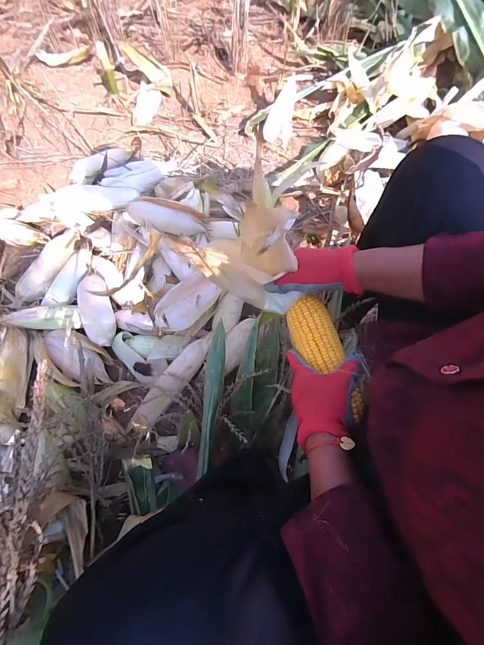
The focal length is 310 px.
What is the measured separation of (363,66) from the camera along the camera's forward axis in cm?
104.2

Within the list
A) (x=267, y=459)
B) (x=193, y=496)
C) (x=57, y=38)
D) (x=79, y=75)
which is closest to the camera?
(x=193, y=496)

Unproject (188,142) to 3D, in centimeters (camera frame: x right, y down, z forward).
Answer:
(-19.0, -64.3, 109.9)

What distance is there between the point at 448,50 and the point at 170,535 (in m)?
1.522

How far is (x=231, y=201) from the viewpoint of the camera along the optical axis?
876 millimetres

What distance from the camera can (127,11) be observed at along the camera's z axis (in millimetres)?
1491

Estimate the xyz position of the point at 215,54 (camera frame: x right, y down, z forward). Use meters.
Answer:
(-0.115, -1.163, 1.333)

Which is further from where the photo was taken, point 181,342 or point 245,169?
point 245,169

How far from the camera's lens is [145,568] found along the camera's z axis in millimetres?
252

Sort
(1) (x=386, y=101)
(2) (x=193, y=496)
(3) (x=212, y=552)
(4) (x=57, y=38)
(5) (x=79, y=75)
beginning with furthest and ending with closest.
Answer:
(4) (x=57, y=38)
(5) (x=79, y=75)
(1) (x=386, y=101)
(2) (x=193, y=496)
(3) (x=212, y=552)

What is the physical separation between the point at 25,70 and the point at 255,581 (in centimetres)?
188.6

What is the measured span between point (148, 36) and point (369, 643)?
206.9 centimetres

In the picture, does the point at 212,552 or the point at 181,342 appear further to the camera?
the point at 181,342

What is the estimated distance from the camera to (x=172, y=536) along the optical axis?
0.922 ft

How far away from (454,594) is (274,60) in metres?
1.692

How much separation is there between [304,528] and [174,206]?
0.728m

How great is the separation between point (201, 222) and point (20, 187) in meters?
0.737

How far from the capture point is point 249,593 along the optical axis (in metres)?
0.261

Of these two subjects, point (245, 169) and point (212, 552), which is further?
point (245, 169)

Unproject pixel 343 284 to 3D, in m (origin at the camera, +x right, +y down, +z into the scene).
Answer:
(0.136, -0.051, 0.412)

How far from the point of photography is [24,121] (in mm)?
1180

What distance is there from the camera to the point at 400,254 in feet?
1.228

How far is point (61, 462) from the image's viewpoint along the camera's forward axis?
49.9cm
